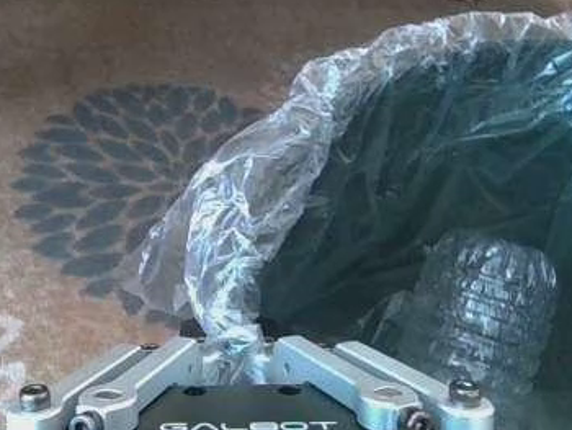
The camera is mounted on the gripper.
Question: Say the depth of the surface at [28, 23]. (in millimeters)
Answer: 849 mm

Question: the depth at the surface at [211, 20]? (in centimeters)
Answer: 99 cm

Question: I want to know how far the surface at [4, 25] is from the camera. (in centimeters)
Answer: 83 cm

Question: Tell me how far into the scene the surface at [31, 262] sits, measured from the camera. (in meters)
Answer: 0.60 m

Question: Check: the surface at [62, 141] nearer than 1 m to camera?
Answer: Yep

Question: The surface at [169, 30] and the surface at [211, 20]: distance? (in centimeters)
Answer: 8 cm

